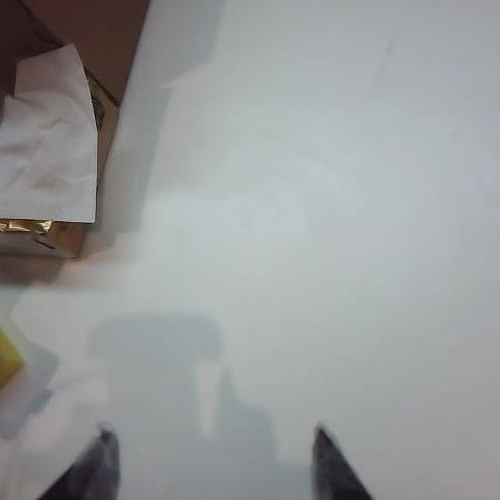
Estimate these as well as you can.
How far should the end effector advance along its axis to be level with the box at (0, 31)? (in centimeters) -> 30.5 centimeters
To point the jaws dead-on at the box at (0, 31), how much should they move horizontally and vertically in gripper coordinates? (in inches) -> 7.3 inches to the left, then 1.4 inches up
